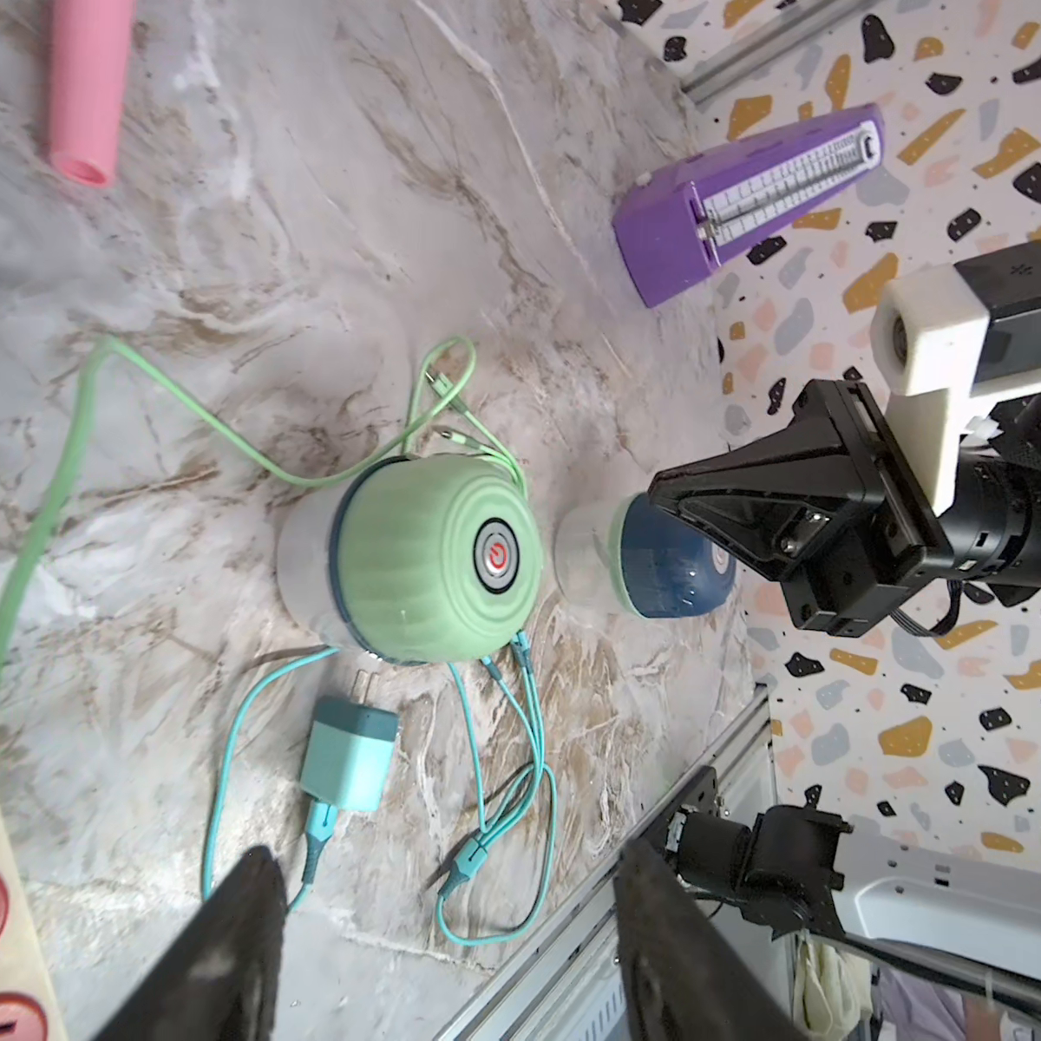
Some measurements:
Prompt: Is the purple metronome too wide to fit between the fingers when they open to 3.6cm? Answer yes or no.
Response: yes

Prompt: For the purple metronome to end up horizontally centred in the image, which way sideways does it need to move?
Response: left

